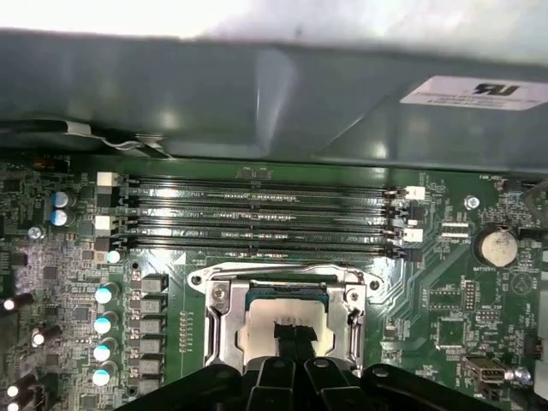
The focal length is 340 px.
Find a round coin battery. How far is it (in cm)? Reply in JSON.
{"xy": [497, 247], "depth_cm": 18.2}
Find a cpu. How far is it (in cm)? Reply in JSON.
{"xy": [265, 323], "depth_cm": 17.4}
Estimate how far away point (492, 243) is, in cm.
18.2
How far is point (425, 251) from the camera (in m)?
0.19
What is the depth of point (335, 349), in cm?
17.7
